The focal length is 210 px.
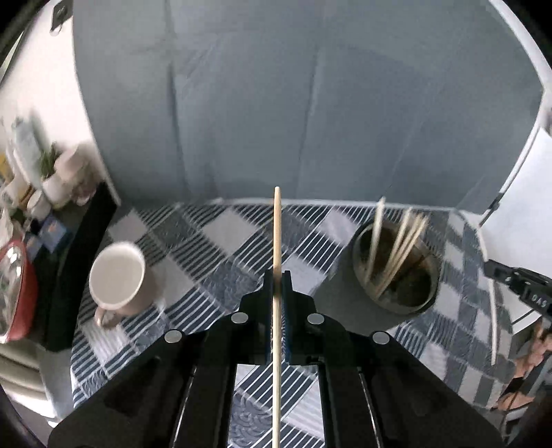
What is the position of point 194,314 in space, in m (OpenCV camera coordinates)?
(-0.116, 0.129, 0.272)

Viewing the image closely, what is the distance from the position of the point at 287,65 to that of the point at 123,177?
1.174 ft

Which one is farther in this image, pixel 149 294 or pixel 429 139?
pixel 429 139

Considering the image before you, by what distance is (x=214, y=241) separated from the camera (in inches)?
14.11

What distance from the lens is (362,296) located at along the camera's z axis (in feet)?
0.531

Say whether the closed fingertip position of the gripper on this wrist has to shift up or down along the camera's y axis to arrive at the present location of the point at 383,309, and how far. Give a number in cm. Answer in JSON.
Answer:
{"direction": "down", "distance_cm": 3.6}

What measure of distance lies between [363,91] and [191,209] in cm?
37.3

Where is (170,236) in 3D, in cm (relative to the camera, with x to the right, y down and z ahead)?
(-18.9, 2.1, 35.1)

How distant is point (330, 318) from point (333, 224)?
35.0 cm

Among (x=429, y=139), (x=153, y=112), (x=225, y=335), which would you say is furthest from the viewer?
(x=429, y=139)

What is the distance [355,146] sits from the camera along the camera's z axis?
0.337 meters

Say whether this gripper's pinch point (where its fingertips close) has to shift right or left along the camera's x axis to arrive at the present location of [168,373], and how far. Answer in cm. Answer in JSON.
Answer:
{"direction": "left", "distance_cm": 3.2}

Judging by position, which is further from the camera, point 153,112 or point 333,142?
point 333,142

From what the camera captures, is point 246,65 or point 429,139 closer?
point 246,65

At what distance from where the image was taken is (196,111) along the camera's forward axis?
26.9cm

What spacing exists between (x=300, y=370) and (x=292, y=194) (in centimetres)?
31.5

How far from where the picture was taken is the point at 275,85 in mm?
251

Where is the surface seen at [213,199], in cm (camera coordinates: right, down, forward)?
(-12.2, -4.9, 41.0)

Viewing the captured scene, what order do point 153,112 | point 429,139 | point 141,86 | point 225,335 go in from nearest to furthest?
point 225,335 → point 141,86 → point 153,112 → point 429,139

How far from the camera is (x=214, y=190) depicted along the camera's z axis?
393 mm

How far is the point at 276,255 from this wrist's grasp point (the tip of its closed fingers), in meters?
0.016

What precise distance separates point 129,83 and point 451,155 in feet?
2.091

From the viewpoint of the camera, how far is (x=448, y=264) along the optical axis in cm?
37.1

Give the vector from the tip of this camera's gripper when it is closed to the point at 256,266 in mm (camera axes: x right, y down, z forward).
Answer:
(-29, 33, 206)

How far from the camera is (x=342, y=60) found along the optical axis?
22.0 centimetres

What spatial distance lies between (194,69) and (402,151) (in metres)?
0.385

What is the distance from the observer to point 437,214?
18.71 inches
